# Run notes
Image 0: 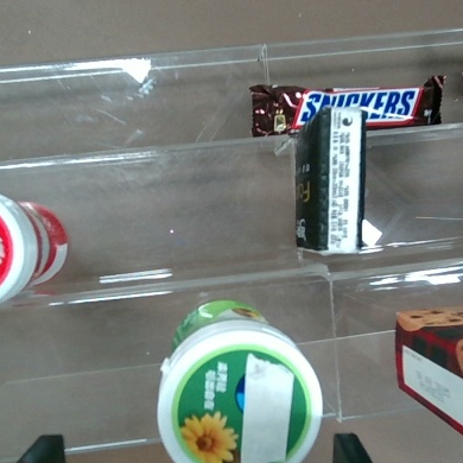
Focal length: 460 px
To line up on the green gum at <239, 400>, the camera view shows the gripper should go up.
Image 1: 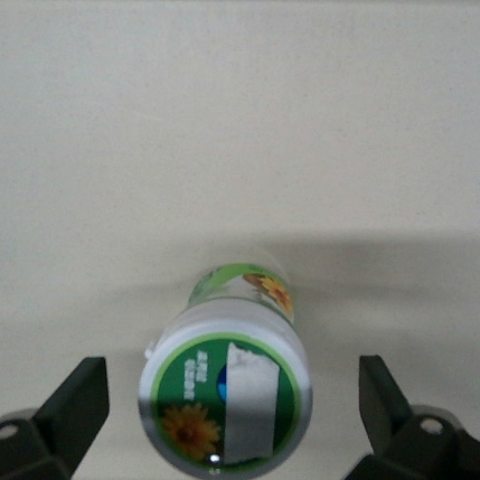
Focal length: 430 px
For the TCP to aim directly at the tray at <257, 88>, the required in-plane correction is 0.007 m right and 0.104 m up.
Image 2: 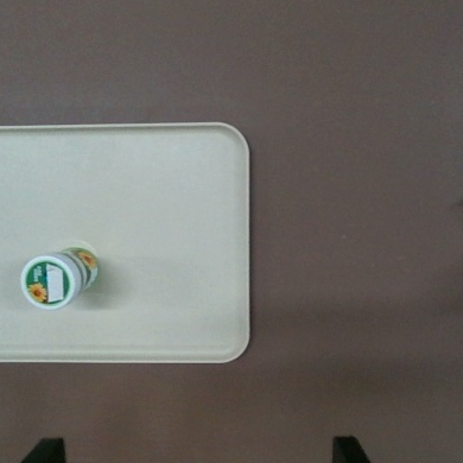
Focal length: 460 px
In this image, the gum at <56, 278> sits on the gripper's left.
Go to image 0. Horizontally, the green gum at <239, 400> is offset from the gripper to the right.
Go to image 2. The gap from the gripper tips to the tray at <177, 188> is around 0.387 m.
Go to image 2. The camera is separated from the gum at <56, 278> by 0.442 m.
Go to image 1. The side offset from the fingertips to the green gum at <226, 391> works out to 0.001 m left.
